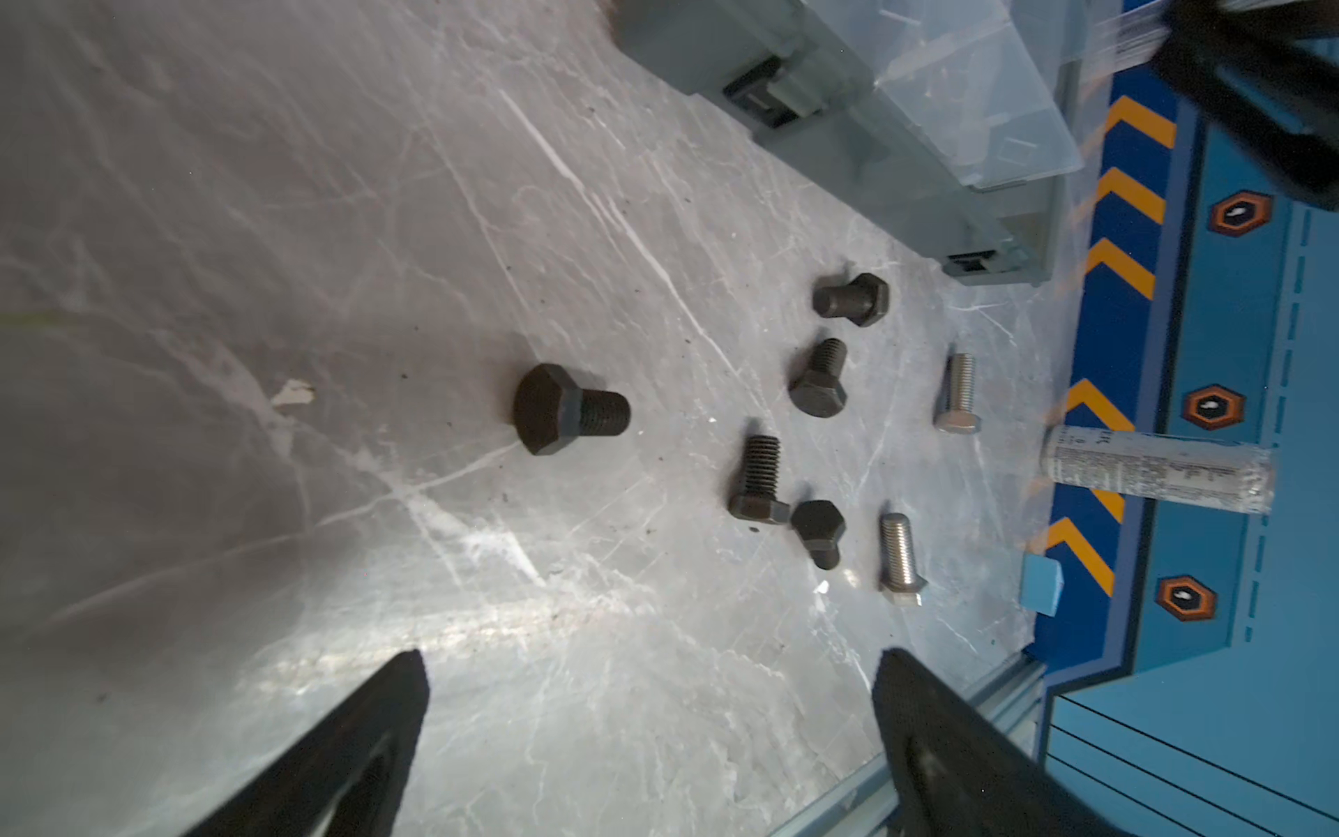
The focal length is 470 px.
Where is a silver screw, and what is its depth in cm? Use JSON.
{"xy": [959, 423], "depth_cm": 30.9}
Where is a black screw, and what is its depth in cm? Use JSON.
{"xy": [755, 503], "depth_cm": 19.0}
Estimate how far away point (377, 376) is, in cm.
11.9
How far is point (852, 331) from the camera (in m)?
0.25
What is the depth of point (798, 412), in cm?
22.8
